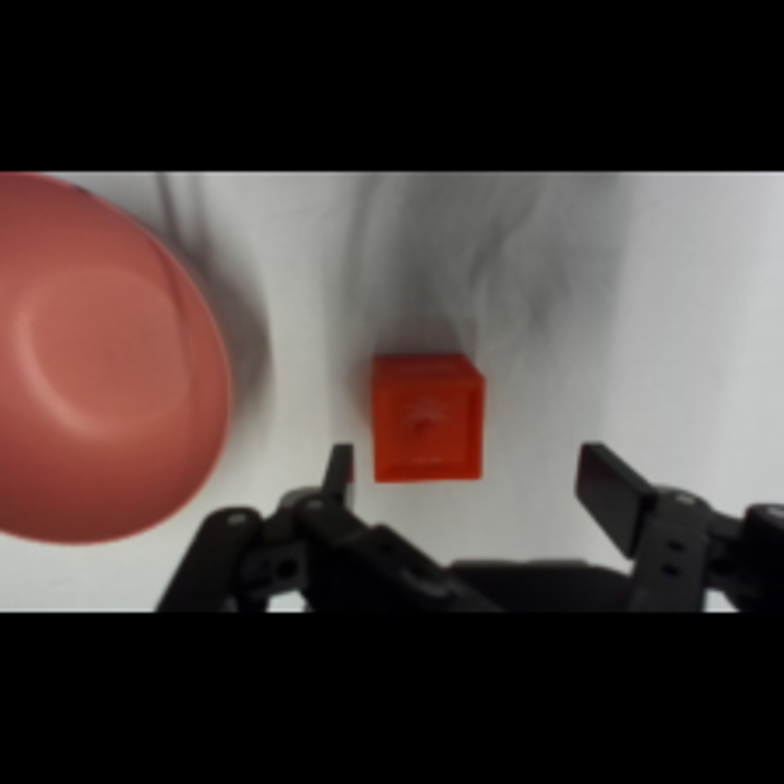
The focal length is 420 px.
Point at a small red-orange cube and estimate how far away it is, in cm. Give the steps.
Location: (425, 418)
Endpoints: (372, 418), (481, 418)
Span in the image = 481 - 372 = 109 px
Real span ~ 5.2 cm
Depth = focal length * real span / span in the image = 420 * 5.2 / 109 = 20.0 cm
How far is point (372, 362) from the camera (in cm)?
24.4
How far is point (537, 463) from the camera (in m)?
0.268
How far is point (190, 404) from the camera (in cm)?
24.8
